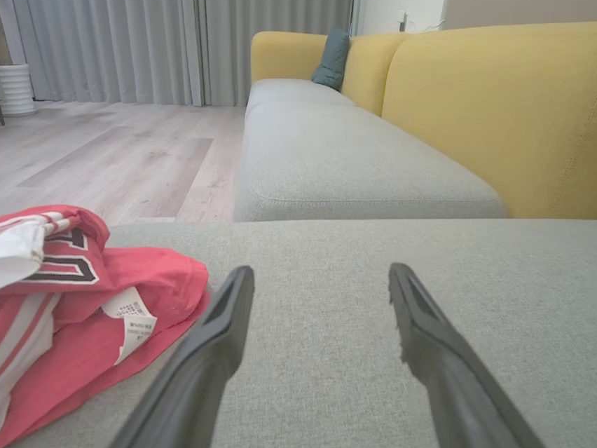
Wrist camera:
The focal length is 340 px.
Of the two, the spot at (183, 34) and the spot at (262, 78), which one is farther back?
the spot at (183, 34)
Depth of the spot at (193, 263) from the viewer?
12.0 in
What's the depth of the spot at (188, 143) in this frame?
88.4 in
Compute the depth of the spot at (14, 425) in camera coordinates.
7.6 in
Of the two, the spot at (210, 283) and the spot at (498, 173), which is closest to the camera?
the spot at (210, 283)
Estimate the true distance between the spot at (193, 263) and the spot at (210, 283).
1.3 in
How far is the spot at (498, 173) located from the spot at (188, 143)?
75.2 in
